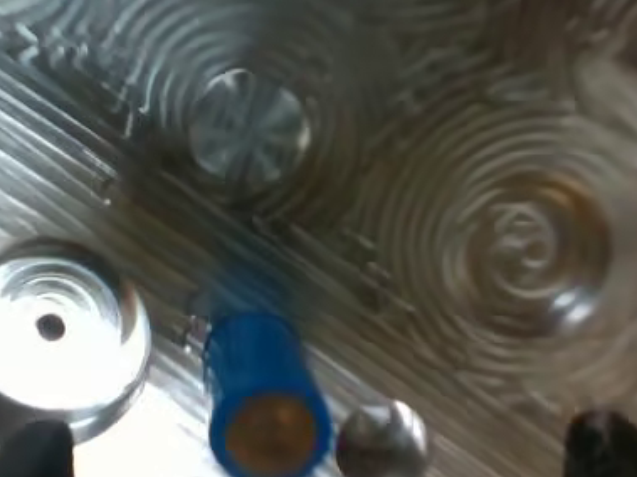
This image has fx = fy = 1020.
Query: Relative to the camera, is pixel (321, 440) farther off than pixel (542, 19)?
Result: No
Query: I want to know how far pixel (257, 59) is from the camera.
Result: It's 17.7 cm away.
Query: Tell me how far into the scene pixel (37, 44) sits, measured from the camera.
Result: Estimated at 17.2 cm.
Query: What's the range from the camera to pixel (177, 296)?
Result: The depth is 18.5 cm.
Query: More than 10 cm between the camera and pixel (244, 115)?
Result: Yes
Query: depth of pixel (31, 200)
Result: 17.8 cm.
